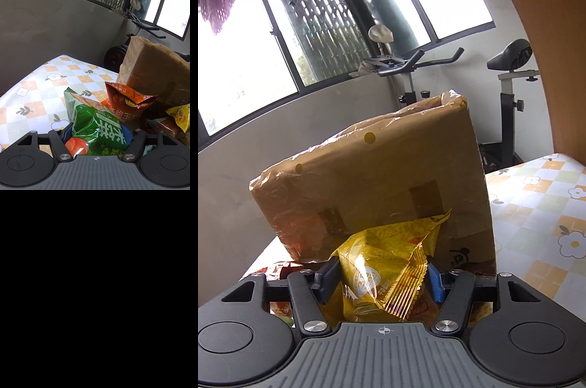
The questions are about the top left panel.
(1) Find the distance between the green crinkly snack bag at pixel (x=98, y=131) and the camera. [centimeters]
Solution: 10.0 centimetres
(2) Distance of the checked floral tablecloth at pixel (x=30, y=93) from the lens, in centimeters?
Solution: 28.6 centimetres
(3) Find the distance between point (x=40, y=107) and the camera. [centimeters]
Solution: 25.9 centimetres
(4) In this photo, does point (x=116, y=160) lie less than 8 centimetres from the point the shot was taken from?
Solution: yes
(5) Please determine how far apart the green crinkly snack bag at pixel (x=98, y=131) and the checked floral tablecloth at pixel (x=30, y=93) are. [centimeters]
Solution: 27.2 centimetres
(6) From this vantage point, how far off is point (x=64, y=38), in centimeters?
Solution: 102.4 centimetres
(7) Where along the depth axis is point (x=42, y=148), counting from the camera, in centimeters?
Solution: 17.0 centimetres
